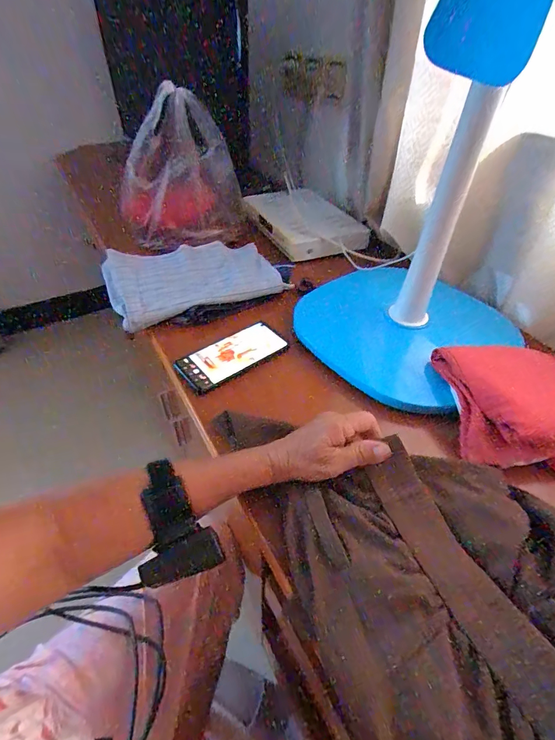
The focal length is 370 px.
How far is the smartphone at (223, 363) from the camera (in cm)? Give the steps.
Opposite edges: (183, 380), (277, 333)
Actual span across the view ≈ 15.3 cm
Span in the image = √((277 - 183)² + (380 - 333)²) = 105 px
Depth = focal length × actual span / span in the image = 370 × 15.3 / 105 = 53.9 cm
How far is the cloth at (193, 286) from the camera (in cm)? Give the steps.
Opposite edges: (108, 296), (261, 254)
Actual span across the view ≈ 28.9 cm
Span in the image = √((261 - 108)² + (296 - 254)²) = 159 px
Depth = focal length × actual span / span in the image = 370 × 28.9 / 159 = 67.3 cm
